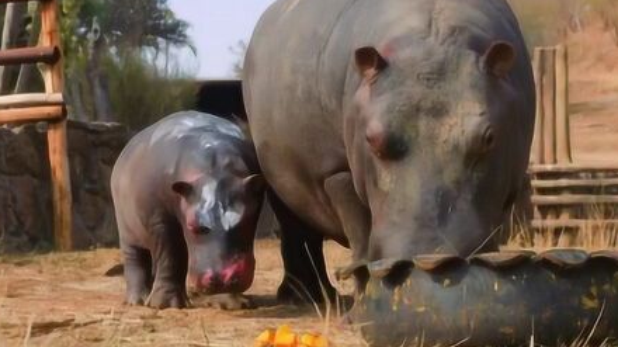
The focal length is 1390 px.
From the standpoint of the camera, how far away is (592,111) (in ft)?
100

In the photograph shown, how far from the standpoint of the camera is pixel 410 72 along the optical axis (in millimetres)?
4392

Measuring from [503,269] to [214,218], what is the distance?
190 centimetres

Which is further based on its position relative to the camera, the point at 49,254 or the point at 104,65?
the point at 104,65

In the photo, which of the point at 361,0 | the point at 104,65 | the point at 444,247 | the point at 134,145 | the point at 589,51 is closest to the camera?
the point at 444,247

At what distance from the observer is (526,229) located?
36.6 feet

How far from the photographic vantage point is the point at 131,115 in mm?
23171

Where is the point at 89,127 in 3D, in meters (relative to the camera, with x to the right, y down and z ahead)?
(-1.81, -0.38, 11.47)

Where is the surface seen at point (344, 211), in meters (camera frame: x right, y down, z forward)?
(0.13, 0.13, 4.93)

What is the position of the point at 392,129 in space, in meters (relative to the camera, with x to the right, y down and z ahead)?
(0.26, -0.13, 4.30)

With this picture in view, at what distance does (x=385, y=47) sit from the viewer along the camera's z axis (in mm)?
4527

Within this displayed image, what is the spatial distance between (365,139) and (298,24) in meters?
1.02

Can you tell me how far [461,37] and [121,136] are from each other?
7586mm

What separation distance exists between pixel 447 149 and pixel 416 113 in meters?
0.16

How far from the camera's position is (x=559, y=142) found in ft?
42.5

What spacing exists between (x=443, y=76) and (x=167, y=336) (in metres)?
1.21

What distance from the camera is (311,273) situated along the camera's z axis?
620 cm

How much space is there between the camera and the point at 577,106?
103 ft

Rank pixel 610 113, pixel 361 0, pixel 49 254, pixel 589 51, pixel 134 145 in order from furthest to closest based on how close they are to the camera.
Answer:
pixel 589 51 → pixel 610 113 → pixel 49 254 → pixel 134 145 → pixel 361 0

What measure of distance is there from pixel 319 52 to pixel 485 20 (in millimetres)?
707

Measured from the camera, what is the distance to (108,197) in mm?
11548

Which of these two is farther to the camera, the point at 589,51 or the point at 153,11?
the point at 589,51

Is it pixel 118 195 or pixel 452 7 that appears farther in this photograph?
pixel 118 195
